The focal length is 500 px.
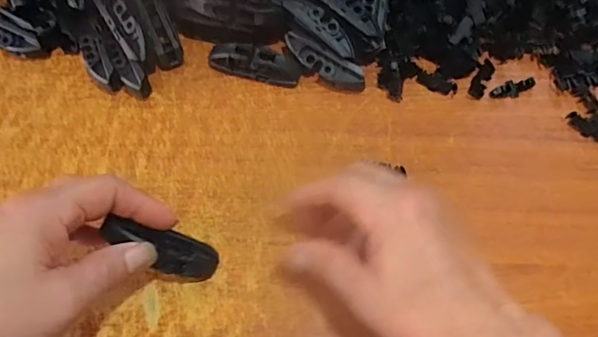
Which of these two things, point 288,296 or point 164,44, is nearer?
point 288,296

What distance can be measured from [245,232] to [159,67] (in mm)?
157

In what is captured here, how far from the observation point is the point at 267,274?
32.6 cm

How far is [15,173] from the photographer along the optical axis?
0.360m

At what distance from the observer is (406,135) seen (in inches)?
14.54

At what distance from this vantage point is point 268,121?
379mm

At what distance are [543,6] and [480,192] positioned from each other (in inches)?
6.63

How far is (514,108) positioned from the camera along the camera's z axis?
1.248 feet

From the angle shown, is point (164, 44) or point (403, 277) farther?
point (164, 44)

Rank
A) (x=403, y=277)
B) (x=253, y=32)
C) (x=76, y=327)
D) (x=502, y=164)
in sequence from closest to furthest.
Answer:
(x=403, y=277) < (x=76, y=327) < (x=502, y=164) < (x=253, y=32)

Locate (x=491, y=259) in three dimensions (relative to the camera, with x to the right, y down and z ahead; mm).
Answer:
(126, 59, 328)

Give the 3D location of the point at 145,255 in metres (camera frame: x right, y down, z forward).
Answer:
(-0.088, 0.050, 0.287)

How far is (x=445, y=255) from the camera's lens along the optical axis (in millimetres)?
236

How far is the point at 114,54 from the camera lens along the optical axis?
0.384m

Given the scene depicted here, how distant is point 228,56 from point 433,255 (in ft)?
0.752

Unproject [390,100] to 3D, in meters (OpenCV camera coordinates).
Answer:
(0.070, -0.052, 0.383)

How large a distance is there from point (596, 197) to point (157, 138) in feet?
1.028

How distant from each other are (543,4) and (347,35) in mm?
161

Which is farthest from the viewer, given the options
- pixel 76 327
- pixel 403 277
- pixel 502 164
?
pixel 502 164

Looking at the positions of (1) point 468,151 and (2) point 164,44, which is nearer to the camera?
(1) point 468,151

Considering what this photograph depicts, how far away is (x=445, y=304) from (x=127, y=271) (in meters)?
0.169

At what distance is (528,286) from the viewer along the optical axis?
320mm

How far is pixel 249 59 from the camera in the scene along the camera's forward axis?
386mm
